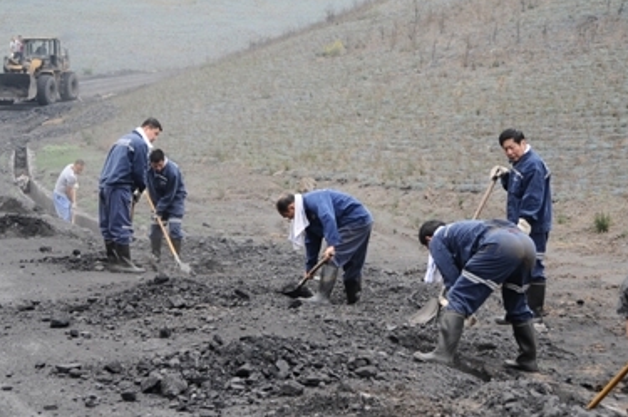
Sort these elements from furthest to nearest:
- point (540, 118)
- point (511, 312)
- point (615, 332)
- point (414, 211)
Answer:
1. point (540, 118)
2. point (414, 211)
3. point (615, 332)
4. point (511, 312)

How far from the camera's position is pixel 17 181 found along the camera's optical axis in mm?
19984

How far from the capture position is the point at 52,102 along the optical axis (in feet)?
115

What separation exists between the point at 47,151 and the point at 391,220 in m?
11.0

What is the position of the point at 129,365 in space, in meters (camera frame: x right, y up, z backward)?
(-1.36, -1.16, -7.54)

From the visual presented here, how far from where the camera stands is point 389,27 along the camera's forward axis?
117ft

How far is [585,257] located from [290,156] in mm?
9352

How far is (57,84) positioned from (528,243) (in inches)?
1190

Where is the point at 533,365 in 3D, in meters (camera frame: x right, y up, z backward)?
(1.70, -1.22, -8.10)

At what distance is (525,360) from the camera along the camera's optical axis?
8098 millimetres

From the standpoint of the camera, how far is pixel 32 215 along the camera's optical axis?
16.2 metres

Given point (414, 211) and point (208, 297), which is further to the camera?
point (414, 211)

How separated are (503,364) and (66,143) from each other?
19094mm

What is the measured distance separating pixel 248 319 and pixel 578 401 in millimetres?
2951

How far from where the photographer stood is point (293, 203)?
385 inches

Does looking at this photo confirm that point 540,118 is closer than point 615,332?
No

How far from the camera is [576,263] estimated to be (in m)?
12.5

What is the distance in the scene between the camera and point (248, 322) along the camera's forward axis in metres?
8.67

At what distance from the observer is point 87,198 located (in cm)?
1778

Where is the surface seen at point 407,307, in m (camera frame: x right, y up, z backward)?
(0.92, -0.97, -10.17)

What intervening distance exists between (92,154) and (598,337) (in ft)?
51.7

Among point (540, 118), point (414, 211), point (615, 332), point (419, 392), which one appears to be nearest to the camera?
point (419, 392)

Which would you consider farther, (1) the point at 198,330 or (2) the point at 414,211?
(2) the point at 414,211
